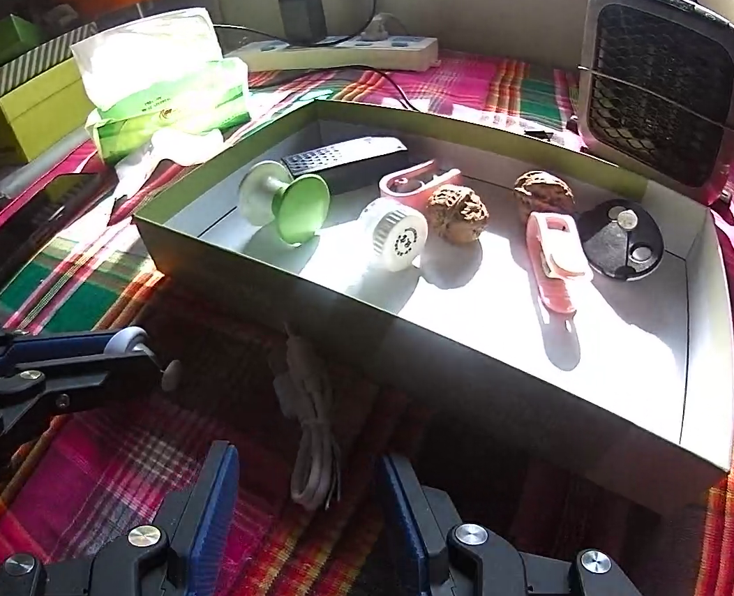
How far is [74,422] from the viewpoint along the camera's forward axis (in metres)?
0.138

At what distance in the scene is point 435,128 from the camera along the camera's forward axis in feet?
0.742

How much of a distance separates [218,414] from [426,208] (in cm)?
12.3

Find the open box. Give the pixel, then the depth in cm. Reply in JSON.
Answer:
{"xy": [481, 352], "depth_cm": 10.8}

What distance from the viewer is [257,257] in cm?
19.6

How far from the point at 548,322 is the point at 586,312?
0.020 meters

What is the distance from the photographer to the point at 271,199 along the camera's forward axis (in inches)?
7.46

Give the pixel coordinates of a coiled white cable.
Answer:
(315, 450)

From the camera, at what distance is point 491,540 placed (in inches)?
2.85

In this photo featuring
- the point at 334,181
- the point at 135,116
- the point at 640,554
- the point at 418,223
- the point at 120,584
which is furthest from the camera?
the point at 135,116

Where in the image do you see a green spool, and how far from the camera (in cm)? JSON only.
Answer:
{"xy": [299, 206], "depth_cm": 18.7}

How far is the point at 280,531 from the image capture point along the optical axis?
0.365ft

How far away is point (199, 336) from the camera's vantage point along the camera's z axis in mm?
166

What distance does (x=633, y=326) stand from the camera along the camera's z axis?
6.14 inches

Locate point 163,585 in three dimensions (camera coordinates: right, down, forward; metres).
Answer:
(-0.033, 0.049, 0.055)

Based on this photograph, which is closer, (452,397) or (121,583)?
(121,583)

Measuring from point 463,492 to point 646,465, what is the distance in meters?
0.057

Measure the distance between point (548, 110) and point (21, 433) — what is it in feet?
1.334

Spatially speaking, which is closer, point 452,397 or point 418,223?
point 452,397

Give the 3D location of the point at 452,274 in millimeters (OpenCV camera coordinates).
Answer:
(36, -10, 180)
